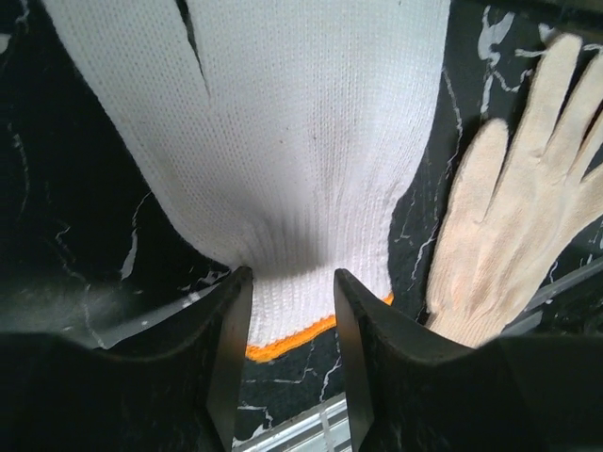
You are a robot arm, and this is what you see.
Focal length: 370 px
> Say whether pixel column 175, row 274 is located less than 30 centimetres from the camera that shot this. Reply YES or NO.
YES
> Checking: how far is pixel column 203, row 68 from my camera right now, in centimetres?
11.5 centimetres
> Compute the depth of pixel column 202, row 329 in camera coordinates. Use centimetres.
8.3 centimetres
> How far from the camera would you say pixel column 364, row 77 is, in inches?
5.4 inches
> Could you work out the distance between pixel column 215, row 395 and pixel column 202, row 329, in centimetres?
1.5 centimetres
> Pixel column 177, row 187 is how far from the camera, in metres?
0.126 metres
